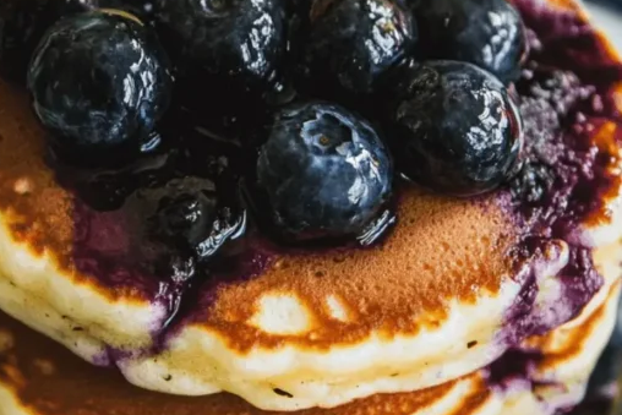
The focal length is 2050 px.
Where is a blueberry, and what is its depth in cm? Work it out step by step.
Location: (101, 85)
Edge pixels: (91, 12), (109, 156)
Span in pixels = sqrt((109 - 91)**2 + (156 - 12)**2) = 145 px
Real span ~ 1.6 cm
Distance = focal length * real span / span in pixels = 2050 * 1.6 / 145 = 22.6 cm
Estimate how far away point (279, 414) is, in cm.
23.7
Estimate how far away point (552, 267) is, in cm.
23.5
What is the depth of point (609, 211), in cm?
24.0
